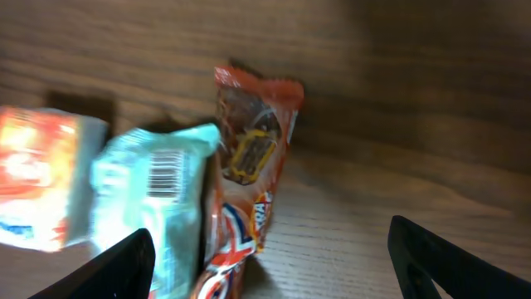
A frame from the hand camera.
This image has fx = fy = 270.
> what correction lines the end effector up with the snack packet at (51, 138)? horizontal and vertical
112 mm to the left; 18 mm up
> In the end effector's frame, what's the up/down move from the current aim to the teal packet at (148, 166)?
10 mm up
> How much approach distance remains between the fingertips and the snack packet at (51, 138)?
~57 mm
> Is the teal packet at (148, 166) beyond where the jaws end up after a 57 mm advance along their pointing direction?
no
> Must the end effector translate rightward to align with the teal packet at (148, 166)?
no
